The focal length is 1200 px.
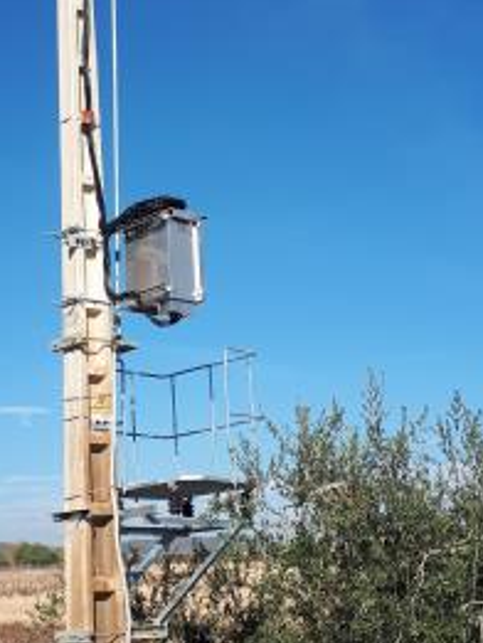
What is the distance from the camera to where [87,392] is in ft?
47.8

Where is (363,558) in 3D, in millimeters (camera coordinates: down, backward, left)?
(2722, -14092, -1401)

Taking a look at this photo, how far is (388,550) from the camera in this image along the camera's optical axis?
14.0 meters

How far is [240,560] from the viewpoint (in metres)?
15.7

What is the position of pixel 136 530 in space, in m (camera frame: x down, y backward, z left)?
(2.52, -14.56, 1.27)

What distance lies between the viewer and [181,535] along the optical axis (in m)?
15.0

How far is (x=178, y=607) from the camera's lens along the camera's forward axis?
1530 centimetres

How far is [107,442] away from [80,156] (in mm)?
3571

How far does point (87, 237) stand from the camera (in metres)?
14.8

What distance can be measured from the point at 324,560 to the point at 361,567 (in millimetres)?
464

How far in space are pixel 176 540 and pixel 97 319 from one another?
2.93 meters

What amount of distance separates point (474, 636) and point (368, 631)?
1134 mm

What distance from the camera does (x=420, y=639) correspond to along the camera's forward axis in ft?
43.8

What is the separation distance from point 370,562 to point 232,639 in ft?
9.64

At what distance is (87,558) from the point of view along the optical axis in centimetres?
1405

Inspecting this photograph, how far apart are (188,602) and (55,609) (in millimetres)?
2326

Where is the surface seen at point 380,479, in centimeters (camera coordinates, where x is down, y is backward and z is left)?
(185, -1437, -164)

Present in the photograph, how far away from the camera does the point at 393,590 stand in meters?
13.8
